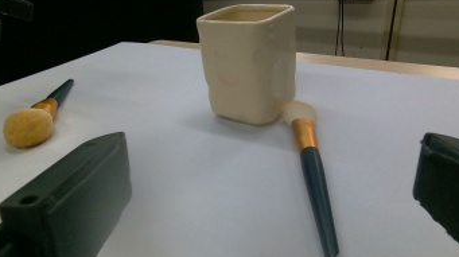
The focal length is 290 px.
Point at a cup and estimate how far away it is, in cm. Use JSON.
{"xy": [248, 37], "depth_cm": 25.6}
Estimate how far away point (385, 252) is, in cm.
17.3
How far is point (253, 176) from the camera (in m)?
0.243
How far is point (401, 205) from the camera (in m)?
0.201
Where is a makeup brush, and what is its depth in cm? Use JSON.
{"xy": [299, 113], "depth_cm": 29.1}
